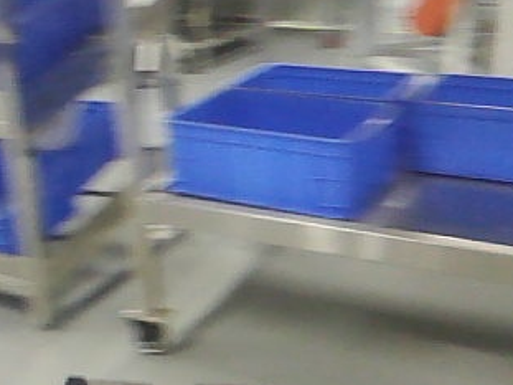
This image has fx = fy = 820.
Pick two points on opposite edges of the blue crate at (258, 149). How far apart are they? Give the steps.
Real size: about 46.3 cm
Edges: (173, 140), (396, 164)
Size in pixels = sqrt((396 - 173)^2 + (164 - 140)^2) = 224 px
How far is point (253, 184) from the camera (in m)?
1.600
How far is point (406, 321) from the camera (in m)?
1.899
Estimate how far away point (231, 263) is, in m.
2.232
